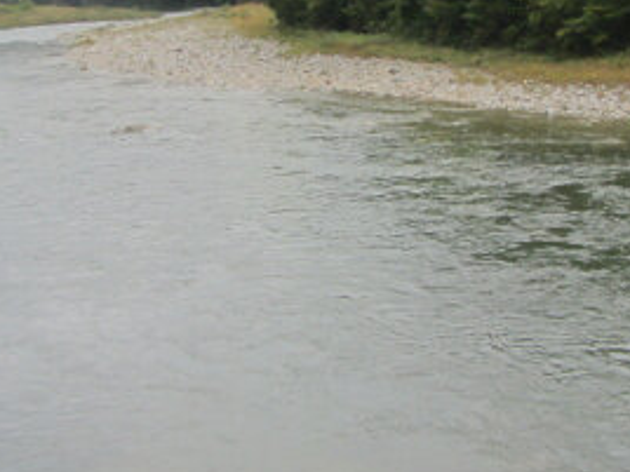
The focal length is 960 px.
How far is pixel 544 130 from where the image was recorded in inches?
886

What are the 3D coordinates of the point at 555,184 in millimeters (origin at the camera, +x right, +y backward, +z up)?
(4351, -17058, 944)

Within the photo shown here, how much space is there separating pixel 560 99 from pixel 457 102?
3.11 meters

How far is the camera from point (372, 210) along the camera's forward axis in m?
16.1

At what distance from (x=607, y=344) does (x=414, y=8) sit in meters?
33.1

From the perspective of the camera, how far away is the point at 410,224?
15.1 m

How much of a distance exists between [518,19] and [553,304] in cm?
2525

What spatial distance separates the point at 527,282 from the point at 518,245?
1.71m

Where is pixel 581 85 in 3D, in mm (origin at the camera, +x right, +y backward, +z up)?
(7908, -27721, 4457)

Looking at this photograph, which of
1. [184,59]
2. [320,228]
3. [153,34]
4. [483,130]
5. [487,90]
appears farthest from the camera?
[153,34]

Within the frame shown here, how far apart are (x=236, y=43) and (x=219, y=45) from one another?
3.67 ft

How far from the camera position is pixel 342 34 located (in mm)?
46077

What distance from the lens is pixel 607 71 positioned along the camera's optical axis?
2850cm

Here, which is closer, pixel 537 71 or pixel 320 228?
pixel 320 228

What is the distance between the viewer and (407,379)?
9347 millimetres

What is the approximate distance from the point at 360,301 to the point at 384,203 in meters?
4.99

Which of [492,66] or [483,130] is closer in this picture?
[483,130]

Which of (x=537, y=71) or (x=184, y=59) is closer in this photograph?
(x=537, y=71)

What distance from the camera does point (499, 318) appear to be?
10814 mm

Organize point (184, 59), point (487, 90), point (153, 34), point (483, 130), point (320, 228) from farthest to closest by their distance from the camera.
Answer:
point (153, 34), point (184, 59), point (487, 90), point (483, 130), point (320, 228)

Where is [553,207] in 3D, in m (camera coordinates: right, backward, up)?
(3.91, -15.50, 0.47)

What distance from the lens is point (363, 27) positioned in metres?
45.7

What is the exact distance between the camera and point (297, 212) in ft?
53.2
